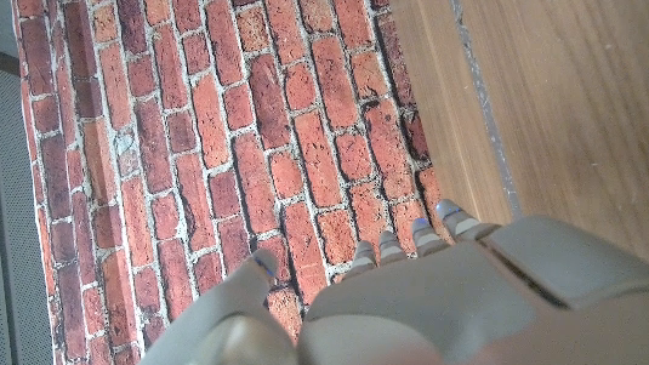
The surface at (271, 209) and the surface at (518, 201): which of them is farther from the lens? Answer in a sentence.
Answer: It would be the surface at (271, 209).
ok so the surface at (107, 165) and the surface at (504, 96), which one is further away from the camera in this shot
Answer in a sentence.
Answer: That would be the surface at (107, 165).
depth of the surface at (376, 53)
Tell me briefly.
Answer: Looks like 54.2cm.
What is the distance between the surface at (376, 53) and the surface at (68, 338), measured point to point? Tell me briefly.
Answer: About 86.9cm, straight-line.
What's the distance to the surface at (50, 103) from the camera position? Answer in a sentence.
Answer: I'd estimate 69.9cm.
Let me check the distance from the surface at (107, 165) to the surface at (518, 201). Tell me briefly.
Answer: About 78.0cm, straight-line.
